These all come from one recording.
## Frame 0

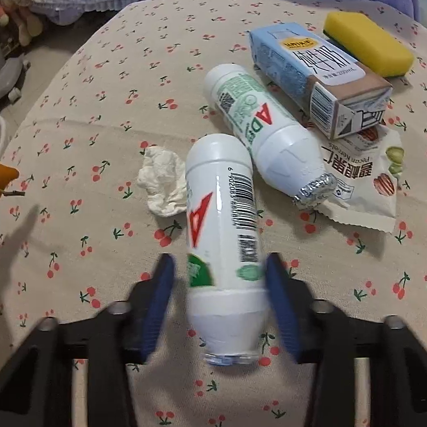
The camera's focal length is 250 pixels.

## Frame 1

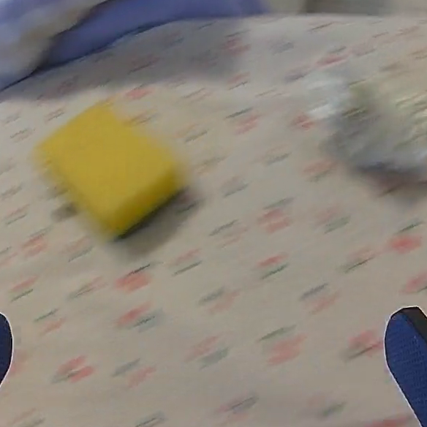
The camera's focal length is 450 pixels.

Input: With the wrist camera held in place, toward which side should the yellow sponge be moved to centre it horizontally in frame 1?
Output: right
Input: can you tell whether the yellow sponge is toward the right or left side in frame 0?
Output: right
